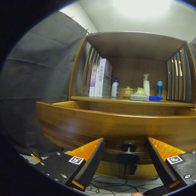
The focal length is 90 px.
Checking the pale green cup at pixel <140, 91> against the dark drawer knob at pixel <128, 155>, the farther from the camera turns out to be the pale green cup.
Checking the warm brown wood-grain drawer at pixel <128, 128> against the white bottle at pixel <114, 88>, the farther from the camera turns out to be the white bottle.
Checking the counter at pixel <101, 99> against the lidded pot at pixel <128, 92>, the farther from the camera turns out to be the lidded pot.
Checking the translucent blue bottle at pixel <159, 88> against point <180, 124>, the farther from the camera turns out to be the translucent blue bottle at pixel <159, 88>.
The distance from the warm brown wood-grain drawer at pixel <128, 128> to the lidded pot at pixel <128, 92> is 41.1cm.
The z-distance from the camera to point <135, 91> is 61.0cm.
